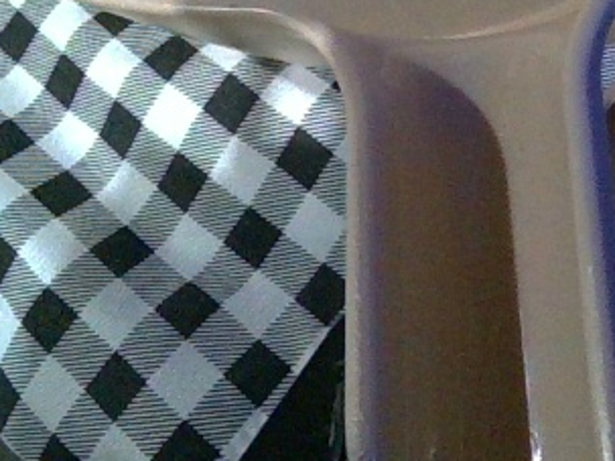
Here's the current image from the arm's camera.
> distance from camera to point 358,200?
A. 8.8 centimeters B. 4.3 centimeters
A
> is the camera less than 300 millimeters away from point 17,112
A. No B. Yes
B
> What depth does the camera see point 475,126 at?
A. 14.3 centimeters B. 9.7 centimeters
B
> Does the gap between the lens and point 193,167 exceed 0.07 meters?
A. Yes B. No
A
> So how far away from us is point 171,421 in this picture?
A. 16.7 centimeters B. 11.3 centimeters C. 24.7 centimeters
A
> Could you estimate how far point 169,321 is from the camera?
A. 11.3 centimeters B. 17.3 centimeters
B
